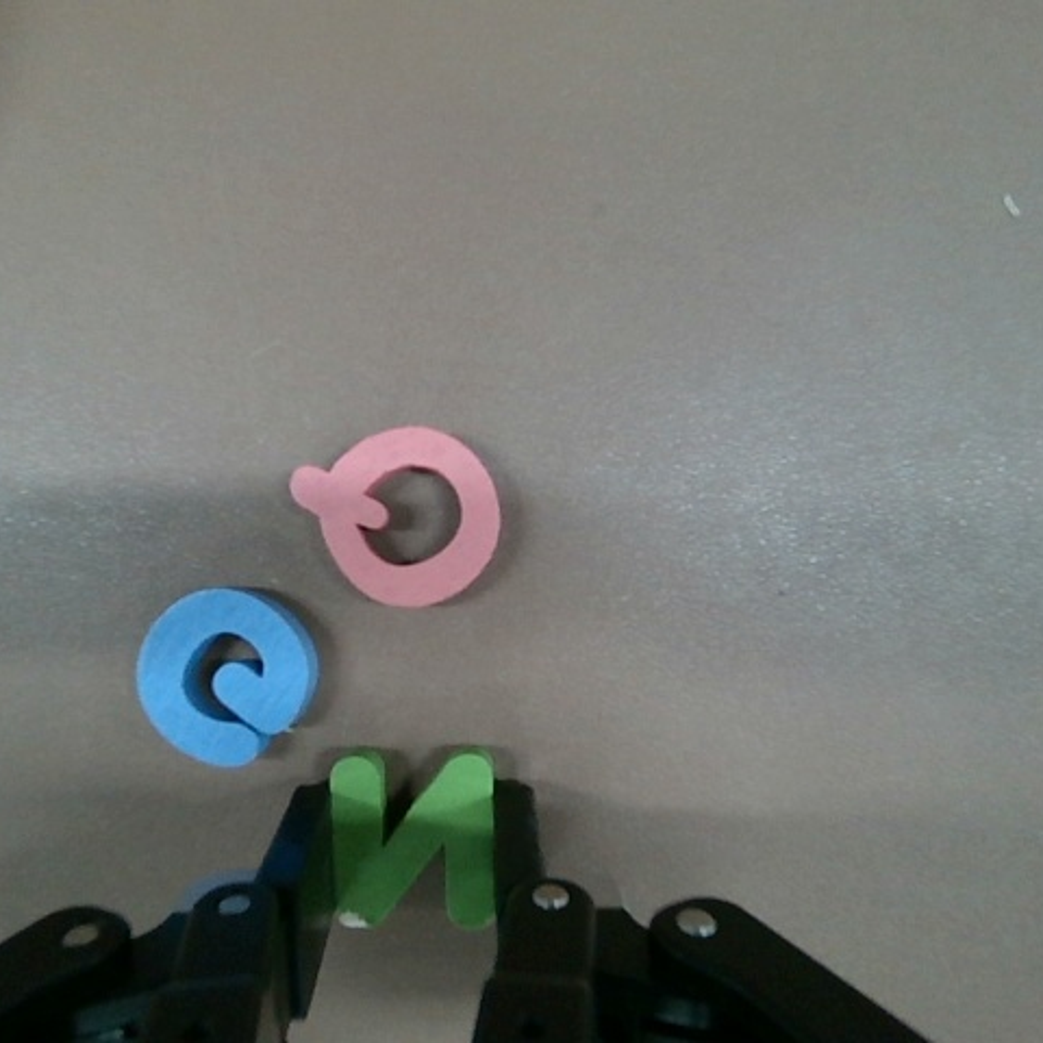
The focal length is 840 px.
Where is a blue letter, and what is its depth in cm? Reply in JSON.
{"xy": [227, 676], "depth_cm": 15.4}
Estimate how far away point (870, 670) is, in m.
0.156
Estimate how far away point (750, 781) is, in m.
0.157
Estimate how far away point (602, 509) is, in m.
0.159
